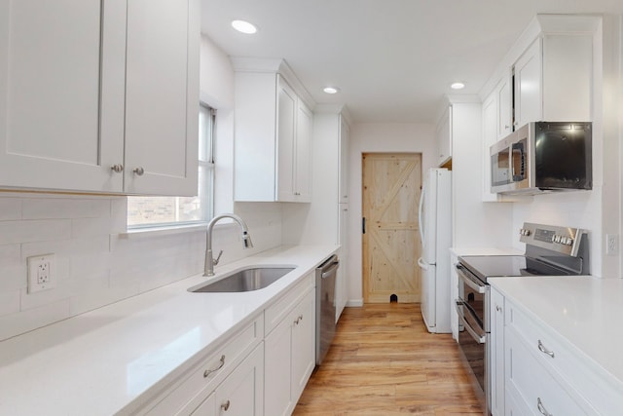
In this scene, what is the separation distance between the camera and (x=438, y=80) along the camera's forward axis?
8.71 ft

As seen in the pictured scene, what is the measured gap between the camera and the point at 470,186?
10.0ft

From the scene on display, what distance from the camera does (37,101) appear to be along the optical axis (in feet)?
2.35

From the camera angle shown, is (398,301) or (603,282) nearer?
(603,282)

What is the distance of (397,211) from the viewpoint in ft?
13.8

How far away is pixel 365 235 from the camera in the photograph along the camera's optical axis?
4234mm

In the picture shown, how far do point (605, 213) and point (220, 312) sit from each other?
2032 mm

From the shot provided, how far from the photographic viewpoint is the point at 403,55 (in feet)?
7.26

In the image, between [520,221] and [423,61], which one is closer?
[423,61]

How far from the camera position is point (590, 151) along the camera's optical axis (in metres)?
1.76

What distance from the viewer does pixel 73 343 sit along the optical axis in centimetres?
91

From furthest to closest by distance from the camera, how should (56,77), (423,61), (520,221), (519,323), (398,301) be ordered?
1. (398,301)
2. (520,221)
3. (423,61)
4. (519,323)
5. (56,77)

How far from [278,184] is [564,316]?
6.00 feet

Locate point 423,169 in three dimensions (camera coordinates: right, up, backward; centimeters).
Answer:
(146, 50, -409)

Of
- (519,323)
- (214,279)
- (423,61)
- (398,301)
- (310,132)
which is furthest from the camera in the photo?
(398,301)

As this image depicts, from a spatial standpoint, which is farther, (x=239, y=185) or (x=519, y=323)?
(x=239, y=185)

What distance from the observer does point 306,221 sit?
3.44 metres

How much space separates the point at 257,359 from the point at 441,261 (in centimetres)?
239

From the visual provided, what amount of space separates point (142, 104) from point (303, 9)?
1.13 metres

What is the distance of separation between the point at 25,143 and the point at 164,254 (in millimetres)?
995

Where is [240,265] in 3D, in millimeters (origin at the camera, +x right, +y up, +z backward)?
(-480, -391, -2148)

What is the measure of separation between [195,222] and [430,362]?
2.16 meters

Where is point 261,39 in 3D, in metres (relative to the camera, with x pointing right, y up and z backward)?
(-0.32, 1.08, -2.02)
